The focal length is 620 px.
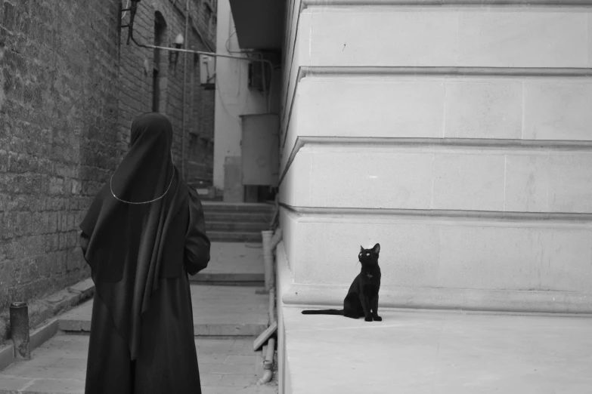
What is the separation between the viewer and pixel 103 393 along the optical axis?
3143 millimetres

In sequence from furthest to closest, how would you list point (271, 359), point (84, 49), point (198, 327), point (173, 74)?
point (173, 74), point (84, 49), point (198, 327), point (271, 359)

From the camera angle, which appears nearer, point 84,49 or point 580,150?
point 580,150

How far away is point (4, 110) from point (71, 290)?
284cm

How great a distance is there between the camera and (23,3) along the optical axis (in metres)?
6.56

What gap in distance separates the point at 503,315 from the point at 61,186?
5.94 m

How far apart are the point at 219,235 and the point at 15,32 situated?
738 cm

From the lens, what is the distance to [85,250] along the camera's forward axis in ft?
10.3

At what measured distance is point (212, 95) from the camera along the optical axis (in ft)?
82.7

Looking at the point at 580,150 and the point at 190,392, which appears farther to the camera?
the point at 580,150

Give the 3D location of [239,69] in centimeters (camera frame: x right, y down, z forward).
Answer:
(-153, -346, 1681)

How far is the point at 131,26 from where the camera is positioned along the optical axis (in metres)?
10.5

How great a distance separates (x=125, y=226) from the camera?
3.14m

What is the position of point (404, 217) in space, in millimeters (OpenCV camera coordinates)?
(711, 132, 4090)

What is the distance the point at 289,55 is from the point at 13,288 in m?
3.87

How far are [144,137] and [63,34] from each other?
17.7ft

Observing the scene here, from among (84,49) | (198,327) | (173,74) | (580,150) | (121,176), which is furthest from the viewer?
(173,74)

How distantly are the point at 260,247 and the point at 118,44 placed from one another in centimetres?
459

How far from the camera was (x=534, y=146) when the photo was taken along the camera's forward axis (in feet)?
13.4

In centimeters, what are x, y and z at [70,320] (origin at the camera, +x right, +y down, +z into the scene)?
(-259, 142, 714)

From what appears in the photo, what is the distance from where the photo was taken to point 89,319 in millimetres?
7141

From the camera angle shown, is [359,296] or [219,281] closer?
[359,296]

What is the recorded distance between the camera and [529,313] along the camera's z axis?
13.2ft
